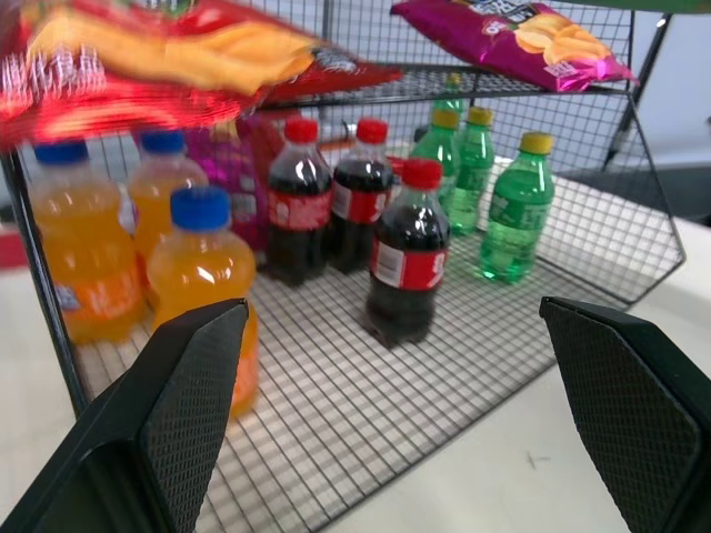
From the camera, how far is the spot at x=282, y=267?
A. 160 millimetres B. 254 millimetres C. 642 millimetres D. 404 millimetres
D.
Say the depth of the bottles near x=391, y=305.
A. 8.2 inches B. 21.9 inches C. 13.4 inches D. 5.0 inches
C.
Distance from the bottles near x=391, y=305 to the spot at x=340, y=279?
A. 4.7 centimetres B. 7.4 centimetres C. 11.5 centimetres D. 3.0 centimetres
C.
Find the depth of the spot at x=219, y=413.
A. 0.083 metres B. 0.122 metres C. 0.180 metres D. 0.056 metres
A.
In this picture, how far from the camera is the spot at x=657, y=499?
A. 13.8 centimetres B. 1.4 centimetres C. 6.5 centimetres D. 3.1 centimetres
C.
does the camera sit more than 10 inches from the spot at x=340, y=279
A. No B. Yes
B.
